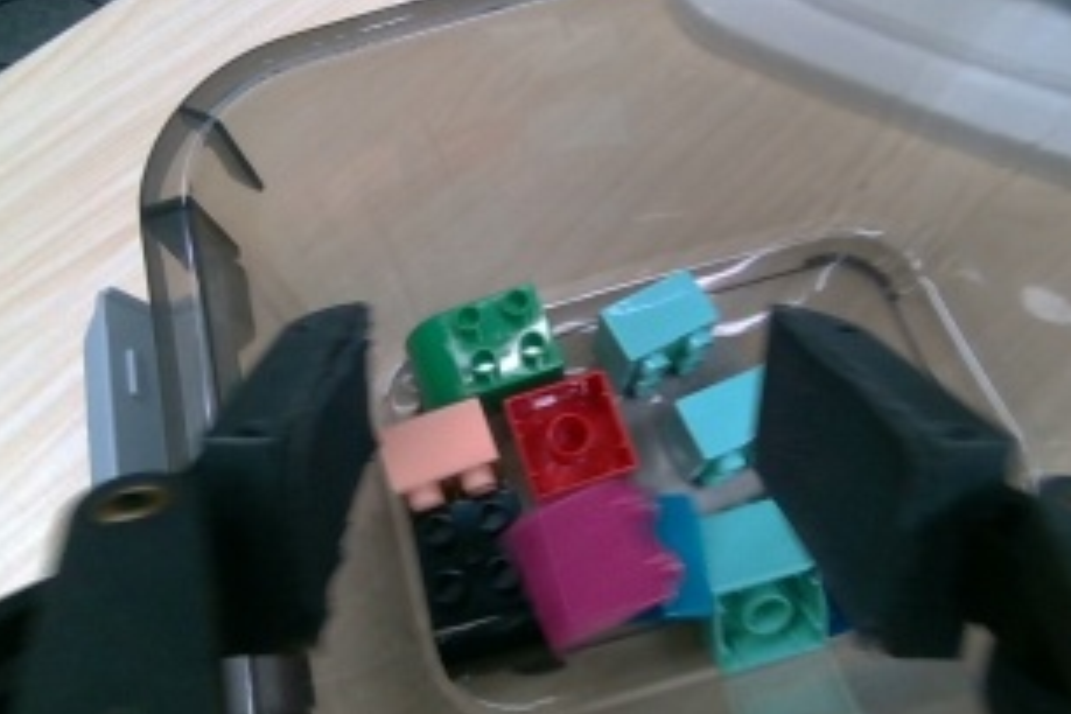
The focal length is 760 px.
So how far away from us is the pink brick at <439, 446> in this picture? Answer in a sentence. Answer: Measured from the camera, the pink brick at <439, 446> is 8.7 inches away.
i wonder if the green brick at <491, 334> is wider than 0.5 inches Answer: Yes.
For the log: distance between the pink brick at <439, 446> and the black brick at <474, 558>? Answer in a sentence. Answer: The real-world distance between the pink brick at <439, 446> and the black brick at <474, 558> is approximately 1.3 inches.
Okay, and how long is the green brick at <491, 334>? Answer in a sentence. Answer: Measured end to end, the green brick at <491, 334> is approximately 1.8 inches.
